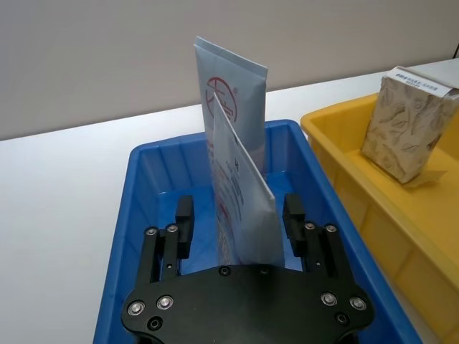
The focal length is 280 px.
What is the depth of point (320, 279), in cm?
11.6
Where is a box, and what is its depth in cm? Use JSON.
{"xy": [414, 109], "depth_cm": 26.5}
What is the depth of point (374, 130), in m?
0.317
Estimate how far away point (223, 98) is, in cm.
20.5
